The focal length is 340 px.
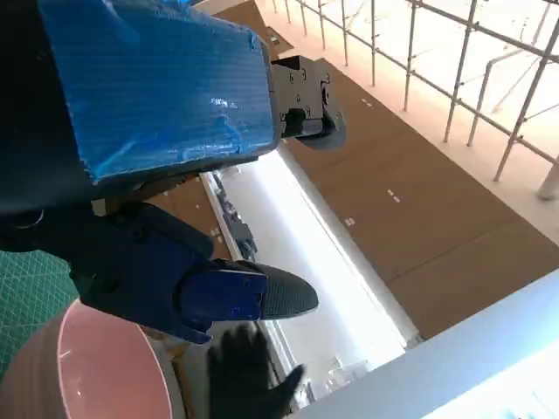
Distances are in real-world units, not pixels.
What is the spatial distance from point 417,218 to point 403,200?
0.513ft

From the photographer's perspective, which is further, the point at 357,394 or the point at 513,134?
the point at 513,134

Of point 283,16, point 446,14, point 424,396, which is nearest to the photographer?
point 424,396

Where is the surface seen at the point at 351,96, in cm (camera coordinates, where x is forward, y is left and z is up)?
(292.2, -62.5, 98.6)

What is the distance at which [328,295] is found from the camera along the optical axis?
6.571 ft

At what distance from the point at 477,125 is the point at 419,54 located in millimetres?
780

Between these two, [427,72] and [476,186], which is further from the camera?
[427,72]

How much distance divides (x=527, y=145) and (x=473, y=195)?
0.672 metres

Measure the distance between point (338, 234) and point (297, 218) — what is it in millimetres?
315

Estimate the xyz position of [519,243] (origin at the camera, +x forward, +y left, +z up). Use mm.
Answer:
(1841, -1307, -171)

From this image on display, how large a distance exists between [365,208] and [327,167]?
1.495ft

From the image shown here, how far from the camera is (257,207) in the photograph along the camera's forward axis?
8.105 ft

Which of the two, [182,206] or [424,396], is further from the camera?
[182,206]

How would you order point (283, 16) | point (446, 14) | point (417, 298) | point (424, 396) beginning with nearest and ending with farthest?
point (424, 396)
point (417, 298)
point (446, 14)
point (283, 16)

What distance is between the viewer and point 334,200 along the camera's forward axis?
2281 mm

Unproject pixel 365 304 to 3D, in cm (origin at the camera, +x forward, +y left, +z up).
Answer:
(192.3, -48.9, -52.1)

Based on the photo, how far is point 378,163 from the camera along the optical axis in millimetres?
2372

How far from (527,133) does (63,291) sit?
284.7cm

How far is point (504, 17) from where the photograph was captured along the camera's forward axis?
2262 mm

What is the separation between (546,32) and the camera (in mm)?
2087

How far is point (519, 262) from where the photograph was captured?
5.850ft

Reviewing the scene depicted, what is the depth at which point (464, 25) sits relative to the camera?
247.2 centimetres

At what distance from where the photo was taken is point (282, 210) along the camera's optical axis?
7.884ft
